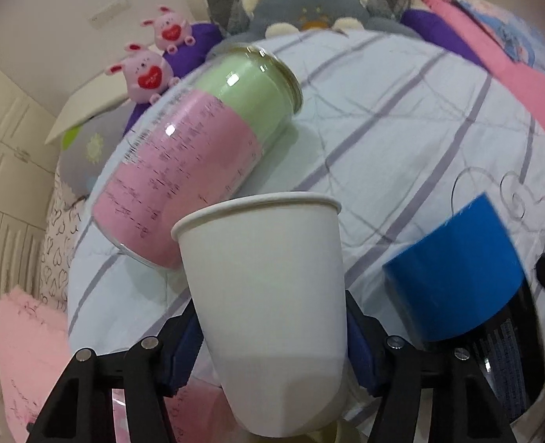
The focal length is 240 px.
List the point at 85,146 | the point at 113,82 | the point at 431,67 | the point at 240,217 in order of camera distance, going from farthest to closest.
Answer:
the point at 113,82
the point at 85,146
the point at 431,67
the point at 240,217

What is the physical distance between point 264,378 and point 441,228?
0.080m

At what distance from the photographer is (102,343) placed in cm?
13.8

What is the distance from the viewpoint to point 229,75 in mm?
111

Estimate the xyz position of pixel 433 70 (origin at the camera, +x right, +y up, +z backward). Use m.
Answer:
(0.154, 0.148, -0.160)

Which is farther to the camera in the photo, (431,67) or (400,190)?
(431,67)

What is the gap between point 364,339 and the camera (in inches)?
2.91

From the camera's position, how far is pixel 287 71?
118 millimetres

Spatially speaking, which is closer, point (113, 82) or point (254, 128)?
point (254, 128)

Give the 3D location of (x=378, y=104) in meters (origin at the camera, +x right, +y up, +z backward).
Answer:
(0.081, 0.090, -0.157)

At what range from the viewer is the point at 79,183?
2.484ft

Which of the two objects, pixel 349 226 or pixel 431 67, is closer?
pixel 349 226

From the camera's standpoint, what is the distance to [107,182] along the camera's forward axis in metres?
0.105

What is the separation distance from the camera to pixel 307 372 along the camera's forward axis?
0.222 feet

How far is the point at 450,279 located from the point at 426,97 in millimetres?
163

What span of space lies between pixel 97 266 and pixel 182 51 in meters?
0.604

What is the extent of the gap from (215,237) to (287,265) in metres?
0.023

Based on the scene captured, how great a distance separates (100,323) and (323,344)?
0.576ft

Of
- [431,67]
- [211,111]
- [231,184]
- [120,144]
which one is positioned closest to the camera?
[211,111]

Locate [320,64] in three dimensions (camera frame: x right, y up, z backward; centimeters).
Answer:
(4.3, 14.2, -18.3)

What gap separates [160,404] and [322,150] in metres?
0.158

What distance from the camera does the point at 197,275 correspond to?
0.076 m

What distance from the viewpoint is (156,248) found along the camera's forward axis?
10.5 cm
